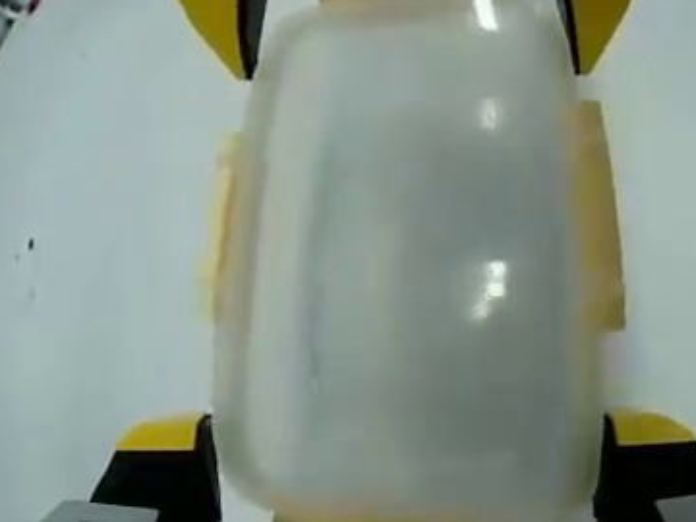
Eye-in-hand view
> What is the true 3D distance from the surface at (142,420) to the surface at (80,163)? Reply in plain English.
Straight-line distance, the surface at (142,420) to the surface at (80,163): 8.5 inches.
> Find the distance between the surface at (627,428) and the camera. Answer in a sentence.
Looking through the camera, the surface at (627,428) is about 3.2 inches away.
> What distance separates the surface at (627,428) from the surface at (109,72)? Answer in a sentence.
As the crow flies, the surface at (627,428) to the surface at (109,72) is 17.0 inches.
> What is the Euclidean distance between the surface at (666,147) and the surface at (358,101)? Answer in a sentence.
A straight line from the surface at (666,147) to the surface at (358,101) would be 5.7 inches long.
